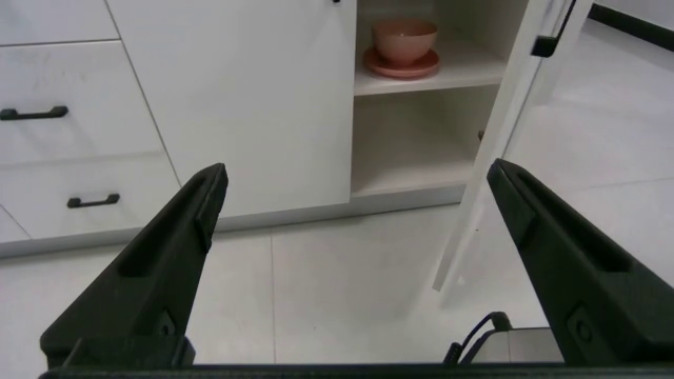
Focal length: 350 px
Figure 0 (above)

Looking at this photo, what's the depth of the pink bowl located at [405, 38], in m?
0.696
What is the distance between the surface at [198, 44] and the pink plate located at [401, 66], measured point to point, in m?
0.402
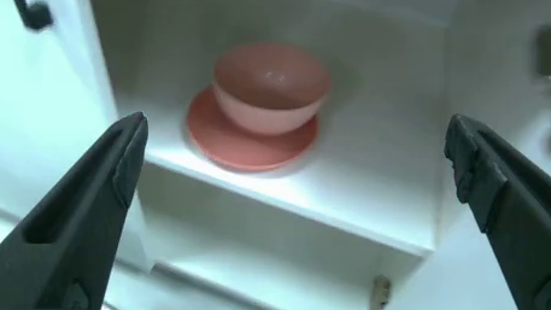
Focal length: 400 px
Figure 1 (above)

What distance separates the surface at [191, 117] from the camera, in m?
0.479
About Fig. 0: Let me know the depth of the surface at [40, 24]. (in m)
0.520
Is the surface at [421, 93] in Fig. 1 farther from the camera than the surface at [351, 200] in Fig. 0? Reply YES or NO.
NO
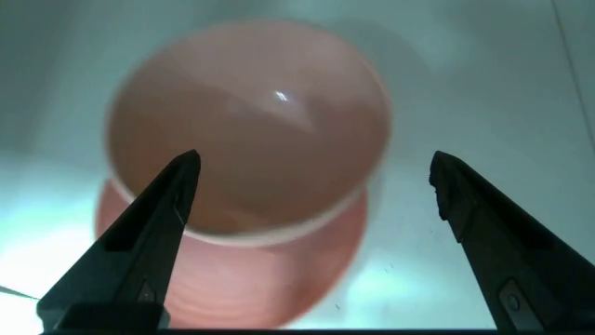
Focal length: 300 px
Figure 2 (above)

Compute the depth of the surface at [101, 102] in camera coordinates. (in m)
0.251
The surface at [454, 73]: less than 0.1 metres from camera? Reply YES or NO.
NO
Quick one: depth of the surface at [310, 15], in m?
0.279
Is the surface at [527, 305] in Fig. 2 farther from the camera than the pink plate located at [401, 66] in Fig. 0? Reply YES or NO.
NO
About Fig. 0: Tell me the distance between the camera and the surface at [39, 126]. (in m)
0.620
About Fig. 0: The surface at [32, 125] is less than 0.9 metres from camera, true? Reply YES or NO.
YES
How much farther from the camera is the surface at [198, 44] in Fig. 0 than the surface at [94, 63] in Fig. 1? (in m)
0.209
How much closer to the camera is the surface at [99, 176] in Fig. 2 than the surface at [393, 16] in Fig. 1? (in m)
0.451
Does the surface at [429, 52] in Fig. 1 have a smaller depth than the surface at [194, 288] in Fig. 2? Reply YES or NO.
NO
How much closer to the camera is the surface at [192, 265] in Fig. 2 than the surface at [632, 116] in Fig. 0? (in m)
1.218
